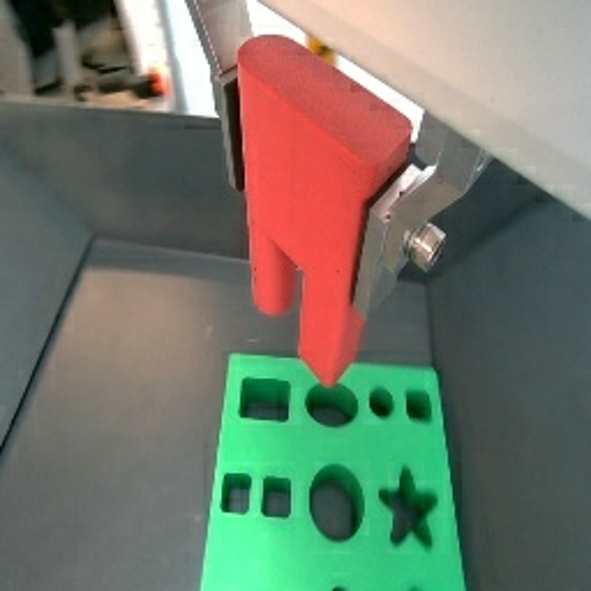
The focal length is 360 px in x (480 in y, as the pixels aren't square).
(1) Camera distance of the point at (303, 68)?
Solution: 11.7 centimeters
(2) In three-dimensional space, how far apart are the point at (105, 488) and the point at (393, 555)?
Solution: 30.2 centimeters
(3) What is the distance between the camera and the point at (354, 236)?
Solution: 11.4 centimeters
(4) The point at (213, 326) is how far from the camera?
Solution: 47.4 centimeters
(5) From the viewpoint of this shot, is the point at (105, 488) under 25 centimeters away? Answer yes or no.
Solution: no
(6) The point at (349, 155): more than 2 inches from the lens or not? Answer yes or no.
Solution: yes
